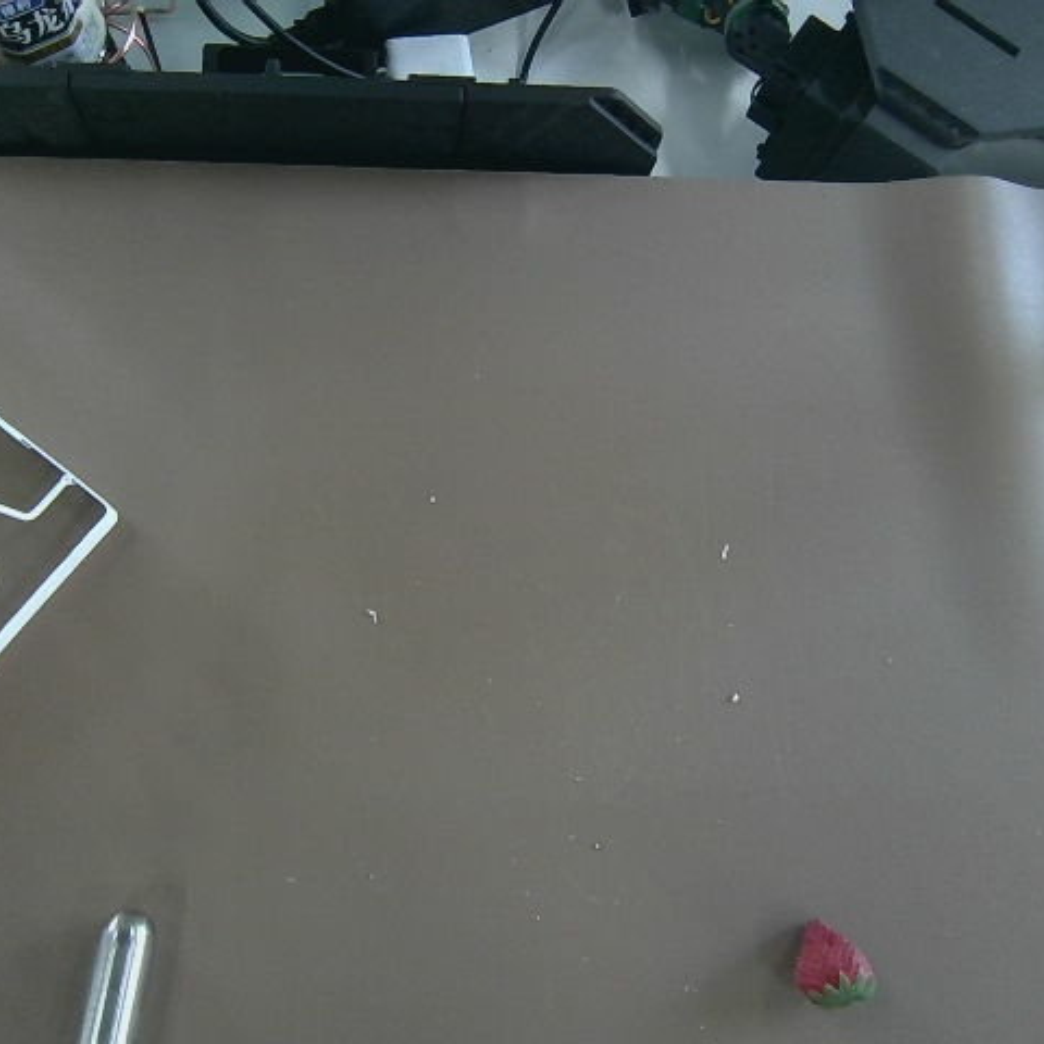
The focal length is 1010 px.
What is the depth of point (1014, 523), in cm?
51.6
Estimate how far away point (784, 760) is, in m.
0.48
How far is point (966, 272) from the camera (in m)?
0.54
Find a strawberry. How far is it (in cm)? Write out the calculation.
Location: (834, 973)
Edges: (805, 994), (854, 945)
Size in pixels = sqrt((854 - 805)**2 + (994 - 945)**2) = 69 px
Physical size ~ 3.1 cm
Distance from the camera = focal length * physical size / size in pixels = 1010 * 3.1 / 69 = 45.4 cm
